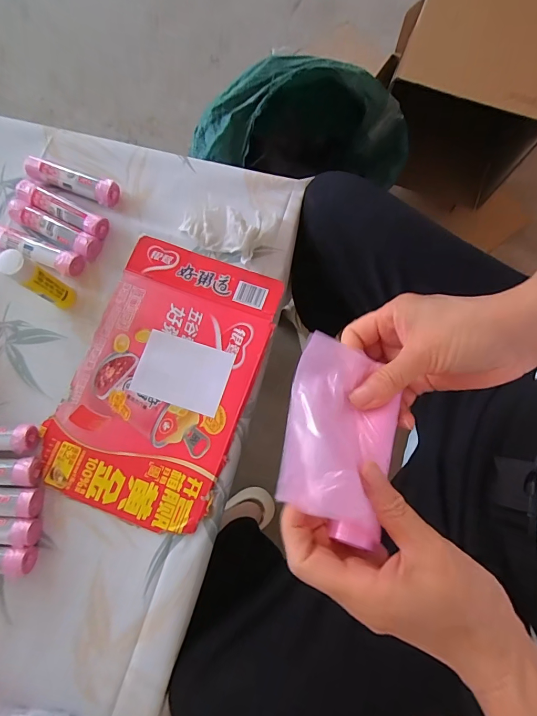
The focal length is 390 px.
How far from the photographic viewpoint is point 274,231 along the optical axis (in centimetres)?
49.1

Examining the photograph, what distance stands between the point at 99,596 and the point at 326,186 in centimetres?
53.3

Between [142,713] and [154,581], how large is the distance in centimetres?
11.9

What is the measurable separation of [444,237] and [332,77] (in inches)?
11.74

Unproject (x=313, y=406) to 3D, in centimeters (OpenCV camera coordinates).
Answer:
(2.7, 3.0, 23.9)

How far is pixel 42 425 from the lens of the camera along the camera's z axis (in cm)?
45.1

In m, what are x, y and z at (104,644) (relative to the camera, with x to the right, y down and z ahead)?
(-0.168, 0.292, 0.399)

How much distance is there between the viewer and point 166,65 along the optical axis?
1.026 metres

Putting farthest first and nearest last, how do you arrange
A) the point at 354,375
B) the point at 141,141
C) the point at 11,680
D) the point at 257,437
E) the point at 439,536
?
the point at 141,141 > the point at 257,437 > the point at 11,680 > the point at 354,375 > the point at 439,536

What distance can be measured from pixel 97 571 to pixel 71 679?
0.317 ft

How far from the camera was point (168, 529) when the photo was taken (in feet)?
1.390

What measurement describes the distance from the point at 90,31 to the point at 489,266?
1.406 meters

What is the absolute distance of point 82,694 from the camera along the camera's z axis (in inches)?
15.23

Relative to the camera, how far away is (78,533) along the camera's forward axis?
0.428m

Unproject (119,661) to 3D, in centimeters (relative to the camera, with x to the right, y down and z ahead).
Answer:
(-15.0, 30.7, 39.4)

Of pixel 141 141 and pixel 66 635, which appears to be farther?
pixel 141 141

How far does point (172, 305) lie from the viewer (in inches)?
18.87

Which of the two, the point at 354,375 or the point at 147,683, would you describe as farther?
the point at 147,683

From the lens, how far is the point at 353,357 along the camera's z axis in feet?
0.858

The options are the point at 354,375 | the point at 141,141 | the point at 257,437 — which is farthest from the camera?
the point at 141,141

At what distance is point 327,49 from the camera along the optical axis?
3.467 ft

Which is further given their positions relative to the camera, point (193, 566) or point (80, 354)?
point (80, 354)

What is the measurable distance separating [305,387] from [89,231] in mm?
377
